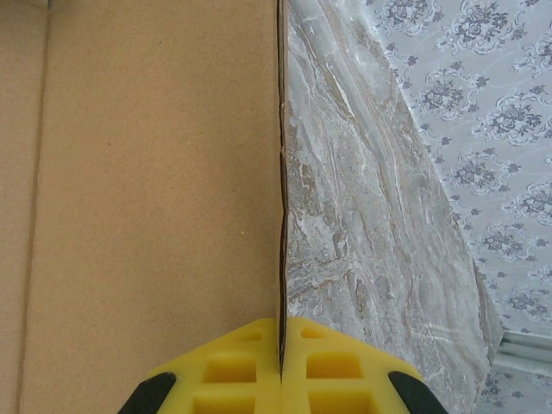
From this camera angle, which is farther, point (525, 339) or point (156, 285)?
point (525, 339)

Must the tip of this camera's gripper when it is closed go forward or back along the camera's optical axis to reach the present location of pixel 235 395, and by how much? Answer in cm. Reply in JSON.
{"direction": "back", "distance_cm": 3.5}

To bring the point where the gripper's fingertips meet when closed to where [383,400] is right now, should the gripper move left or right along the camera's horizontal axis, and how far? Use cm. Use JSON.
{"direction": "right", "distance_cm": 1.6}

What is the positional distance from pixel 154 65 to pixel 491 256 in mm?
534

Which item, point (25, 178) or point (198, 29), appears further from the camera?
point (25, 178)

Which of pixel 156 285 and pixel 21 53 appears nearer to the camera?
pixel 156 285

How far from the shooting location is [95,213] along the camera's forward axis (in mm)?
172

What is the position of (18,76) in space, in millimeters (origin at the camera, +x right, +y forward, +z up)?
(-155, 200, 79)

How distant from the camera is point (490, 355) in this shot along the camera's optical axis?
492 millimetres

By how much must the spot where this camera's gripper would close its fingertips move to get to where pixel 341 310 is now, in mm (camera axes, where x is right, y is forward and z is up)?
(61, 233, -64)

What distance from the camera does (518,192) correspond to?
1.409 ft

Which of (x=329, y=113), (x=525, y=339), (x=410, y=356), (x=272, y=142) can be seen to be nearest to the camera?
(x=272, y=142)

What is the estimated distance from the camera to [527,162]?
1.326ft

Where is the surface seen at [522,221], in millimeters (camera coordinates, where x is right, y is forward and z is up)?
(328, 446, -19)

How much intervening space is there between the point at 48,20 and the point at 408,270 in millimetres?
401

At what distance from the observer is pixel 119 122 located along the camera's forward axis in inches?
6.66

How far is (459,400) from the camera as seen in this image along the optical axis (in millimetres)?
431

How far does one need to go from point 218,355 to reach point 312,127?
287 mm

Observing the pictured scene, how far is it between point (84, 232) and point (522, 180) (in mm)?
478

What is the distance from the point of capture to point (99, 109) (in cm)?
17.8

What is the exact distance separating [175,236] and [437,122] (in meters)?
0.418

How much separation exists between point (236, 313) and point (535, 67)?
0.411 metres

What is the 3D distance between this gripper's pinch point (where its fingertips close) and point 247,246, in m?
0.043

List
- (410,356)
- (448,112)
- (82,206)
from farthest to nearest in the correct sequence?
1. (448,112)
2. (410,356)
3. (82,206)

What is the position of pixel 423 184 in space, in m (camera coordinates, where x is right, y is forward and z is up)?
(0.190, 0.437, 0.030)

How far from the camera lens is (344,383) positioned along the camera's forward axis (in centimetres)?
6.0

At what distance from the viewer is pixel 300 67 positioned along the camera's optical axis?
1.086 ft
